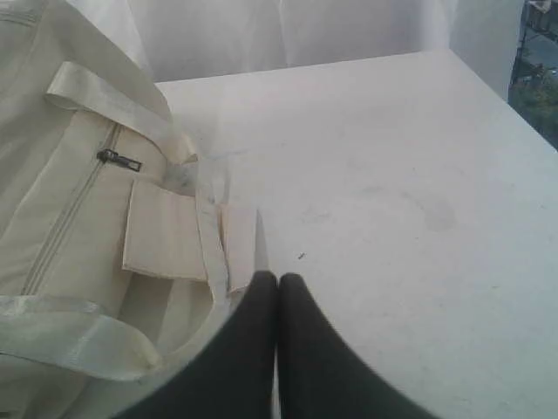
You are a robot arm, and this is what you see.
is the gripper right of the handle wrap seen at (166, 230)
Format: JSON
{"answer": true}

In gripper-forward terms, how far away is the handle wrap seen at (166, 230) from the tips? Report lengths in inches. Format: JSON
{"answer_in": 8.4}

